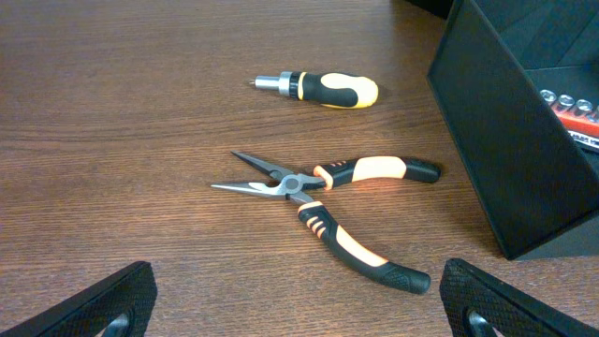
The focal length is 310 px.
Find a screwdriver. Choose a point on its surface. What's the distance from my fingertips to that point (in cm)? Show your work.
Where the fingertips would meet: pixel (297, 276), depth ≈ 9.5 cm
Screwdriver: pixel (340, 90), depth ≈ 25.1 cm
Forward = object depth - fingertip depth = 25.1 - 9.5 = 15.6 cm
Right of the fingertips ≈ 3.4 cm
Down from the fingertips ≈ -9.9 cm
Straight-line distance = √(forward² + right² + down²) = √(15.6² + 3.4² + (-9.9)²) = 18.8 cm
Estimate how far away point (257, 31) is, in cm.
34.6
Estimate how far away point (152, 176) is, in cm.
24.1
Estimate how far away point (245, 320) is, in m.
0.182
